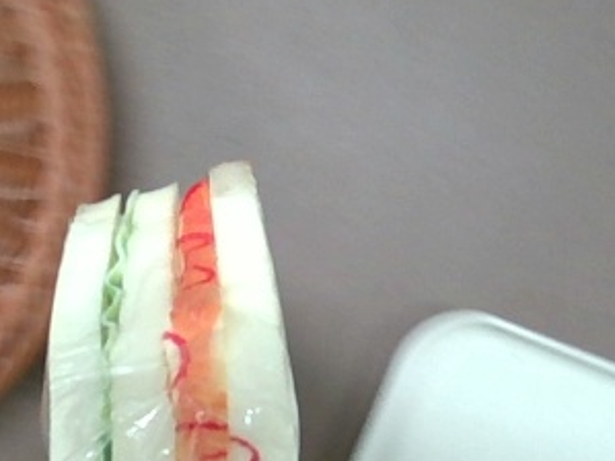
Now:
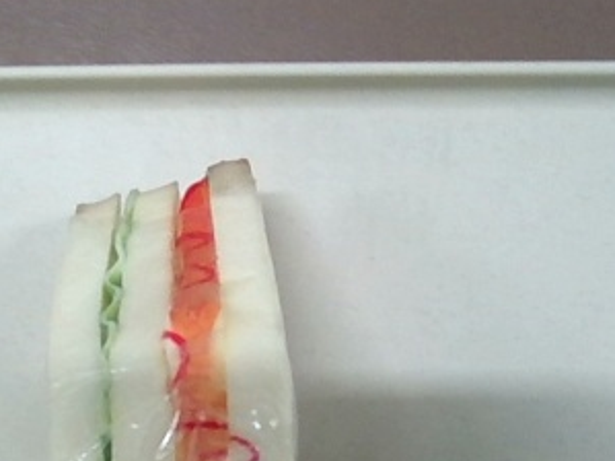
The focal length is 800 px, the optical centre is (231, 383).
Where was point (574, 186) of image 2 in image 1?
out of view
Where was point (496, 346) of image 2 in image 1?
out of view
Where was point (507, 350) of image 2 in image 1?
out of view
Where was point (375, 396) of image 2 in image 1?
out of view
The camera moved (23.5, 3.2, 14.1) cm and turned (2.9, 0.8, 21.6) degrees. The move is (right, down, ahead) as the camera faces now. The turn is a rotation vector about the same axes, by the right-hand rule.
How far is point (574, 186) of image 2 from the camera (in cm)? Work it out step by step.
Same point in image 1: out of view, so can't triangulate
Depth by eye ≈ 23.0 cm
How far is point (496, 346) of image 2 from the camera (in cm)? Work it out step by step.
Same point in image 1: out of view, so can't triangulate
Depth by eye ≈ 23.7 cm
